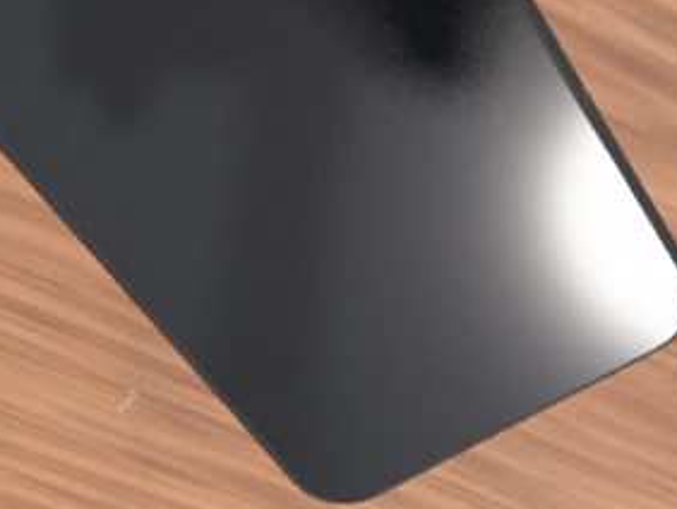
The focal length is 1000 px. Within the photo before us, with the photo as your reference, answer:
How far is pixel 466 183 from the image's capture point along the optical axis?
14.1 centimetres

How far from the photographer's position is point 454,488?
0.175 metres

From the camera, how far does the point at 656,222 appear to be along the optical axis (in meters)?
0.144

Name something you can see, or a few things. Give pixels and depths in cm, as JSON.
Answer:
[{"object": "phone", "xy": [217, 34], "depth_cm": 13.1}]

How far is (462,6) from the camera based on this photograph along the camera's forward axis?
0.129 m

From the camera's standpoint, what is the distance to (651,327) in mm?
151

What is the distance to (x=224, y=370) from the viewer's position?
155 millimetres

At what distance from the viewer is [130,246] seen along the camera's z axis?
0.145 m

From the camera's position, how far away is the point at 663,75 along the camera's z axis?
14.2cm
